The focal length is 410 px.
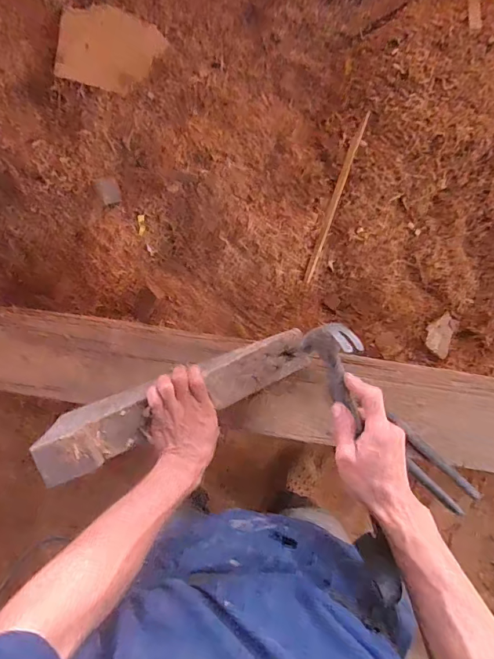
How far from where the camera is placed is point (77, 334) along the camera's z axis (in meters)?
0.631

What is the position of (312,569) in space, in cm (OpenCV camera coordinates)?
(6.9, 25.2, 43.1)

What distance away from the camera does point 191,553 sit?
1.541 ft

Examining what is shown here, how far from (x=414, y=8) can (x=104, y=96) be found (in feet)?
2.194

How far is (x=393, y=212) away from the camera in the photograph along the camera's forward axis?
0.866 m

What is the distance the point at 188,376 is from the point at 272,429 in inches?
6.15

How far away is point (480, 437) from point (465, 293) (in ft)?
1.374

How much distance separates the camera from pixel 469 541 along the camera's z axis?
121.0 cm

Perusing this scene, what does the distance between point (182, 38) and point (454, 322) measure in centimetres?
86.4

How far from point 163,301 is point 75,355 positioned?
30.6 centimetres

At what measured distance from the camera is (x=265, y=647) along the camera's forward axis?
31.3 centimetres

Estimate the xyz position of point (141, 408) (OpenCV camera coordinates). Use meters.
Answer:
(-0.134, 0.101, 0.525)

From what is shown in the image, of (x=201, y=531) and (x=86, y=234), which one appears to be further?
(x=86, y=234)

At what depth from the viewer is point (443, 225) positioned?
87.6cm

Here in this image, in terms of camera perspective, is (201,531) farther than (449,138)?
No

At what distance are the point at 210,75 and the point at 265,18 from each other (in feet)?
0.559

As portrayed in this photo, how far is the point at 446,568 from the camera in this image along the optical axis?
0.370m

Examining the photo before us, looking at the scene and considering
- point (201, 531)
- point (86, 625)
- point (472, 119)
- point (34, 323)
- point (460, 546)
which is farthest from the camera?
point (460, 546)

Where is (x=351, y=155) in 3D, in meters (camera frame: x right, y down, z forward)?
(0.212, -0.354, 0.839)

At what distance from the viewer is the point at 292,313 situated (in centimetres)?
91.0

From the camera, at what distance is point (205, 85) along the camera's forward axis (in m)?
0.889

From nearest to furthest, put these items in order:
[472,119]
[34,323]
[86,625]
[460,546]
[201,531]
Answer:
[86,625], [201,531], [34,323], [472,119], [460,546]

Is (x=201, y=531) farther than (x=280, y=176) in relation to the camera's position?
No
